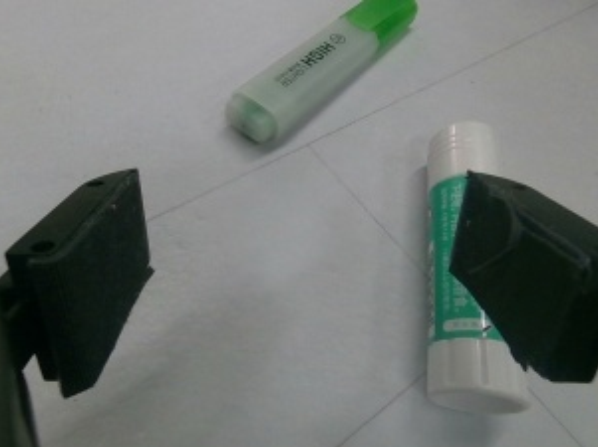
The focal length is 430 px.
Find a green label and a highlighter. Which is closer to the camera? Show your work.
Green label: pixel (457, 316), depth ≈ 12.0 cm
Highlighter: pixel (285, 94), depth ≈ 16.8 cm
Comparison: 12.0 < 16.8
Answer: green label
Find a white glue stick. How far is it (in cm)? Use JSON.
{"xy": [475, 374], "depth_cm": 11.1}
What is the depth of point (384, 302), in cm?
14.3
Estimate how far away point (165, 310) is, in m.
0.134
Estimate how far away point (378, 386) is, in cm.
13.0
